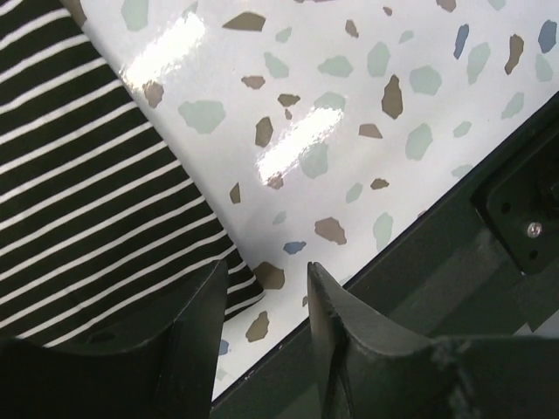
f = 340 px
<question>How far does the arm still need to advance before the fingertips are even with the striped cloth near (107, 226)?
(a) 7.3 cm
(b) 1.8 cm
(c) 2.9 cm
(d) 4.6 cm</question>
<answer>(b)</answer>
<question>Left/right offset of the striped cloth with respect to the end effector?
(a) 7.3 cm right
(b) 7.3 cm left</question>
<answer>(b)</answer>
